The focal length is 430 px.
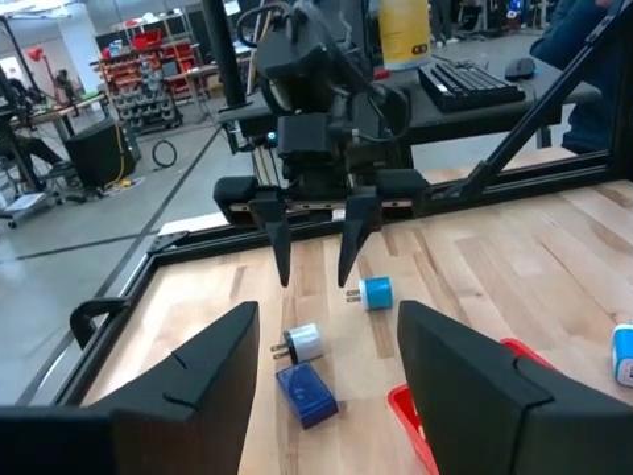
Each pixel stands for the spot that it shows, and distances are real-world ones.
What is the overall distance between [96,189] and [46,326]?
6.769 feet

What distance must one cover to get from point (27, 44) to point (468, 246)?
544.4cm

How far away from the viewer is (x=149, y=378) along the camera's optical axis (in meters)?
0.064

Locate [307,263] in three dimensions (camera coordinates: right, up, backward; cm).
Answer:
(-1.3, -3.6, -60.1)

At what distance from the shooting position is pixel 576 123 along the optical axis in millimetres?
1310

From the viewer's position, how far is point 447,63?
1.176m

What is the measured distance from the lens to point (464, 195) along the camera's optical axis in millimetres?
643

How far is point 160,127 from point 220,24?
188.88 inches

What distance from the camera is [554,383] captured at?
2.59 inches

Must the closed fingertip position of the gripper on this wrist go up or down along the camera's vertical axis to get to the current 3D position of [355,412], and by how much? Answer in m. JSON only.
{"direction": "down", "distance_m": 0.130}

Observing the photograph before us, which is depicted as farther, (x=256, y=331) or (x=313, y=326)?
(x=313, y=326)

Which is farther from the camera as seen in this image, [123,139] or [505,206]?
[123,139]

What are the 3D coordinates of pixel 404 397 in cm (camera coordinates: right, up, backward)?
(6.2, -11.4, -30.5)

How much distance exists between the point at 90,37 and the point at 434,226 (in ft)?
17.564

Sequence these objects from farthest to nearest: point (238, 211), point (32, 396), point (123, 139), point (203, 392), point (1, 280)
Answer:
point (123, 139)
point (1, 280)
point (32, 396)
point (238, 211)
point (203, 392)

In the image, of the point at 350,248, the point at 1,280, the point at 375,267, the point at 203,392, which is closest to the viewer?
the point at 203,392

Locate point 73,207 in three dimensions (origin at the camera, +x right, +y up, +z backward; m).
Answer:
(-2.288, 0.278, -3.870)

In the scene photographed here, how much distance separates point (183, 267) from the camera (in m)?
0.662

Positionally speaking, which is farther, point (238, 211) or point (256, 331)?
point (238, 211)

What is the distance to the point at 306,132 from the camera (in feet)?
1.099

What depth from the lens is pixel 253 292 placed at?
1.846 feet

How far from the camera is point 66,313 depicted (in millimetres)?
2275

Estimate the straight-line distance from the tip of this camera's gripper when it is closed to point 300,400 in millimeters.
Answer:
282

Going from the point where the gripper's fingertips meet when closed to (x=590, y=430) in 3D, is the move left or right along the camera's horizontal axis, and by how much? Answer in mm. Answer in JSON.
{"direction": "right", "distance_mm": 26}

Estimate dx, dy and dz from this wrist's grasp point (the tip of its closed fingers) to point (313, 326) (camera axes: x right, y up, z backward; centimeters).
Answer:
(-0.8, -7.1, -32.5)

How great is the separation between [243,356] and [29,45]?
5679mm

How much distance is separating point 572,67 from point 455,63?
2.068 feet
